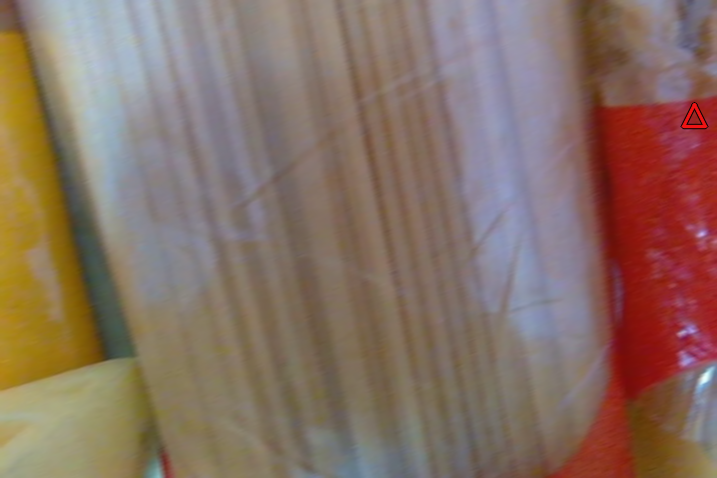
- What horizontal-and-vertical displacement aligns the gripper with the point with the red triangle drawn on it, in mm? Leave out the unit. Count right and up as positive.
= [+40, +50]
